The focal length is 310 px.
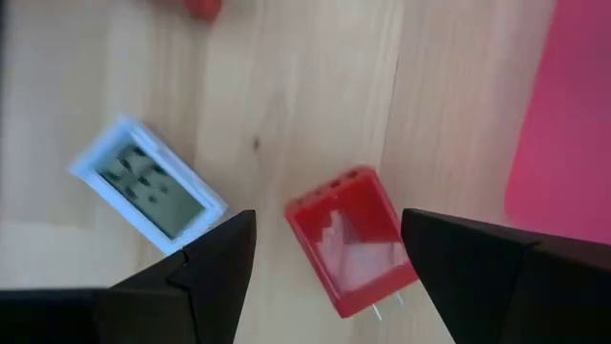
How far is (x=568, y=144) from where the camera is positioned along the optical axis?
169 mm

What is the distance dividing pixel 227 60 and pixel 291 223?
85 millimetres

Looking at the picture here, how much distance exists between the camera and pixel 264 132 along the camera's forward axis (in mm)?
155

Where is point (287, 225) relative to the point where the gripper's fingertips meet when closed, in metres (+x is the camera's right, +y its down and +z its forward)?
(-0.020, 0.009, 0.051)

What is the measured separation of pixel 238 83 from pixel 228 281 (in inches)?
4.07

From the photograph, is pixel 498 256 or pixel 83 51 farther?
pixel 83 51

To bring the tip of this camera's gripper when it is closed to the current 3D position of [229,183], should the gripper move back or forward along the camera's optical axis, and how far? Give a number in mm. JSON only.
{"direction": "forward", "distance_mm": 47}

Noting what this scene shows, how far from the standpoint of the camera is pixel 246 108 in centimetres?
15.3

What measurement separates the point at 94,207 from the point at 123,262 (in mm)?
31

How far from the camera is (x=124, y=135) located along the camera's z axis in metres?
0.139

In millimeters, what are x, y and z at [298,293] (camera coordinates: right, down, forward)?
(-4, 65, 164)

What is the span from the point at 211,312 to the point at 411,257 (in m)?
0.065

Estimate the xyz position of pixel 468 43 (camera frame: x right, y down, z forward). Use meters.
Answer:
(0.085, -0.067, 0.160)

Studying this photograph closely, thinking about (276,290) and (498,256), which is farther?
(276,290)

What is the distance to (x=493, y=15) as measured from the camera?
15.9 centimetres

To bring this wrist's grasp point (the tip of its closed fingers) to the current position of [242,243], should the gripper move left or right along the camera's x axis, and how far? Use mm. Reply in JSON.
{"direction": "left", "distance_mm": 29}

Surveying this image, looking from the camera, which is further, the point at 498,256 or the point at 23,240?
the point at 23,240

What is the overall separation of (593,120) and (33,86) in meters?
0.288

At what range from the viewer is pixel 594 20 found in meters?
0.163

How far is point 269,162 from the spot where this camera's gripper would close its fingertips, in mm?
60

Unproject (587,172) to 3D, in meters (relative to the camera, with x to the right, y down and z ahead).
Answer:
(0.158, 0.000, 0.172)

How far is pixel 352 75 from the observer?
0.156m

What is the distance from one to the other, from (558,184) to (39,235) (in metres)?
0.274

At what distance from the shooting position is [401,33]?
0.513 ft

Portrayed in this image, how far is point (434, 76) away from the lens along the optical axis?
16.0 cm
